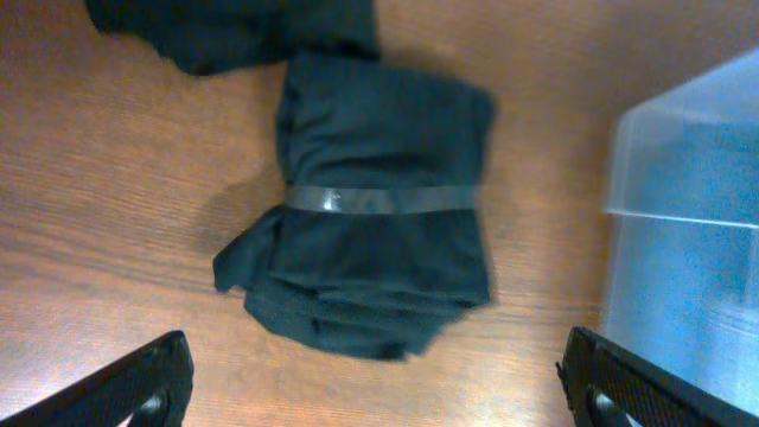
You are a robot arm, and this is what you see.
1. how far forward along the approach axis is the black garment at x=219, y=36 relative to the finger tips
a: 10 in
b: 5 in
b
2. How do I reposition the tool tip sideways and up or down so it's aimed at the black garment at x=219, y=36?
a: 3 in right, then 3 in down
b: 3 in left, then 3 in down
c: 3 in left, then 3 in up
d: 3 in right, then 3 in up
c
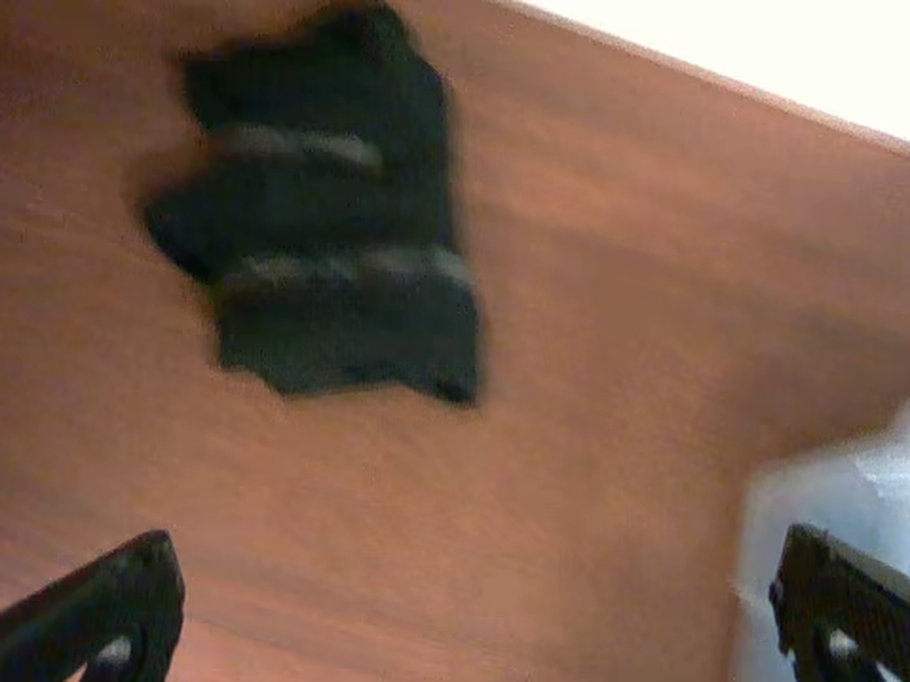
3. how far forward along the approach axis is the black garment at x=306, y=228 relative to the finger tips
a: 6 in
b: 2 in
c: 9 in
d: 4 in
c
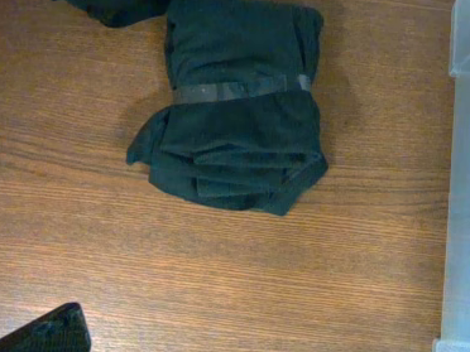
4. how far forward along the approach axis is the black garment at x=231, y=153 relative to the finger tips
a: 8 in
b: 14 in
a
